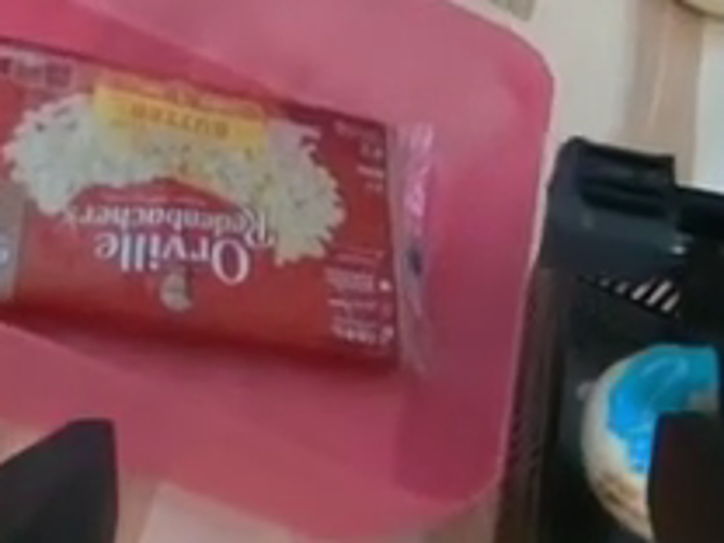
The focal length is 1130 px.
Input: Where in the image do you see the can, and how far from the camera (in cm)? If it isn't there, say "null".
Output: null
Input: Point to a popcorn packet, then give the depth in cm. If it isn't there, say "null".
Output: (168, 224), 36.9 cm
